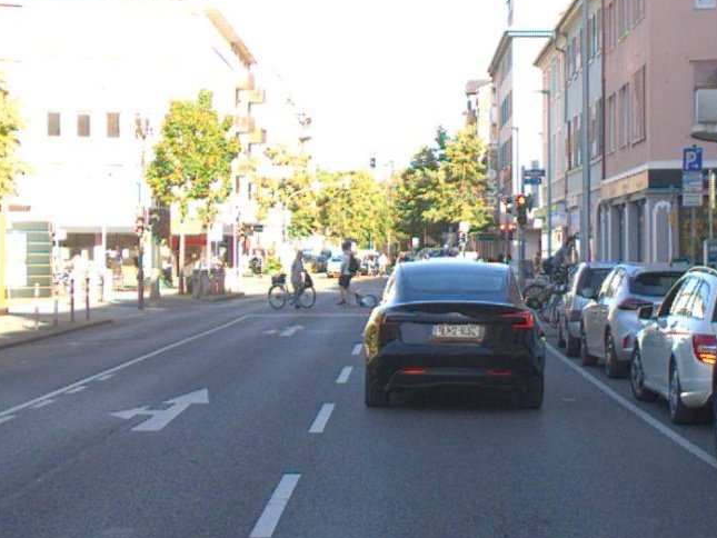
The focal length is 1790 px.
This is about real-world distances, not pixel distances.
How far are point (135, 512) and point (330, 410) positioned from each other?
23.1ft

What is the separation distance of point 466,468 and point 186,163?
2291 inches

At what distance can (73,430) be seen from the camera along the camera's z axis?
16154 millimetres

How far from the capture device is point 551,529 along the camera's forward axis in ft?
33.3

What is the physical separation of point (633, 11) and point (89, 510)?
4785 centimetres

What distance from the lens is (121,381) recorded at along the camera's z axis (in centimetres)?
2277

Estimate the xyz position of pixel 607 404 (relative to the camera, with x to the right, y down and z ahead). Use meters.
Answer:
(2.66, 1.38, 19.12)

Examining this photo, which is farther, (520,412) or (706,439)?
(520,412)

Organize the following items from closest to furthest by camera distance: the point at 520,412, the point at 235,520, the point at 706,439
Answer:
the point at 235,520 < the point at 706,439 < the point at 520,412

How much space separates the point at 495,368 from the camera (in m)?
17.4

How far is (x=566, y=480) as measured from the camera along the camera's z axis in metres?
12.6

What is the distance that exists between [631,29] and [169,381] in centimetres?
3731

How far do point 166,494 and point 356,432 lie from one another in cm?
428

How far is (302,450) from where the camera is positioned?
14.4 meters

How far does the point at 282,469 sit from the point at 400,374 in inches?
168

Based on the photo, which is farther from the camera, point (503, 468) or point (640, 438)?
point (640, 438)

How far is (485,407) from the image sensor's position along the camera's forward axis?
60.5ft

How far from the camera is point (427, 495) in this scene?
11720mm

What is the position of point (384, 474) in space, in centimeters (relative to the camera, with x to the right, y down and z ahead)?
(18, 140, 1282)

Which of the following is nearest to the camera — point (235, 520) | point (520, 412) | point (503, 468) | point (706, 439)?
point (235, 520)

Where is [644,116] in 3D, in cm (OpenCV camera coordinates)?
(869, -442, 5413)

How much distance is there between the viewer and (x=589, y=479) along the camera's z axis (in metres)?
12.7
